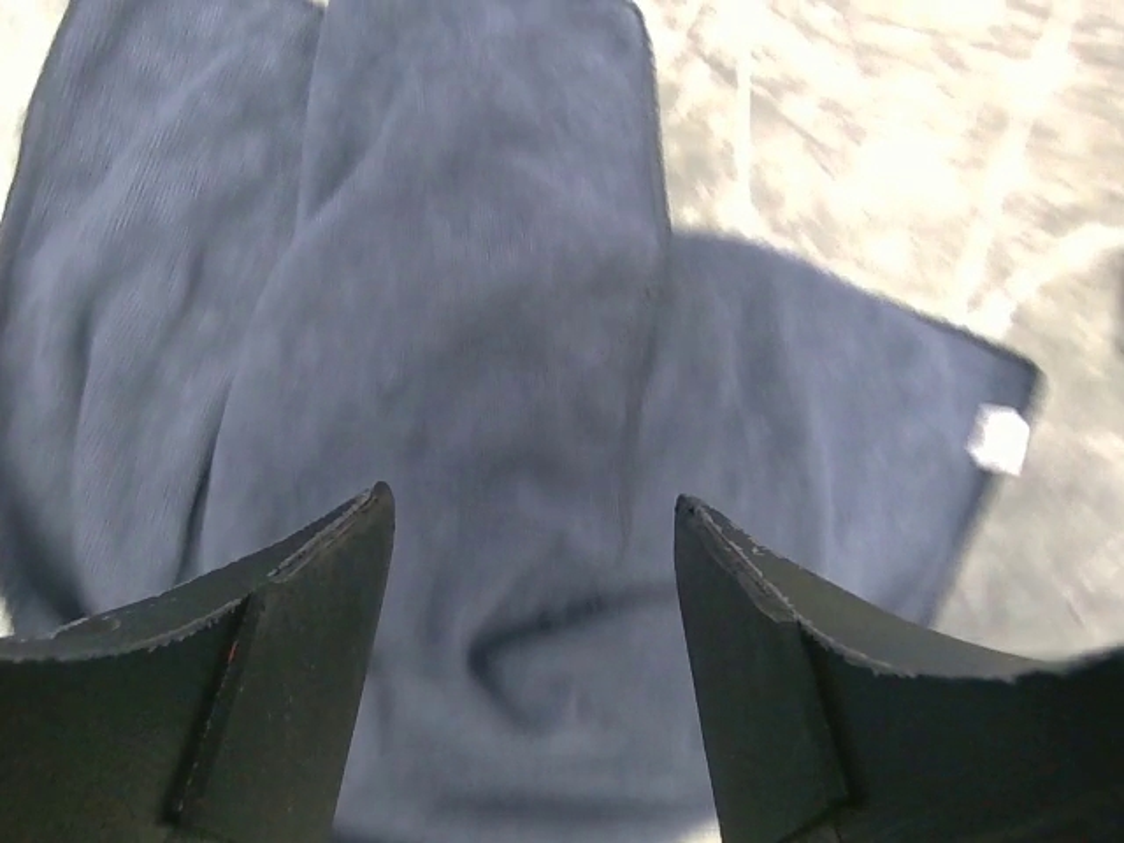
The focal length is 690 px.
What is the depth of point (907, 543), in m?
0.33
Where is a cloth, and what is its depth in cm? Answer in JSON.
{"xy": [338, 250], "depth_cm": 22.0}
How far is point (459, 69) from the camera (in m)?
0.23
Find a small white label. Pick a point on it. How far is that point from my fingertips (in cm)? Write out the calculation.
Where the fingertips would meet: at (532, 507), depth ≈ 14.9 cm
Small white label: at (1001, 438), depth ≈ 34.1 cm
Ahead = object depth - fingertip depth = 34.1 - 14.9 = 19.2 cm
Right of the fingertips ≈ 22.8 cm
Down from the fingertips ≈ -1.2 cm
Total distance = sqrt(ahead^2 + right^2 + down^2) = sqrt(19.2^2 + 22.8^2 + (-1.2)^2) = 29.8 cm
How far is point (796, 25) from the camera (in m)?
0.27
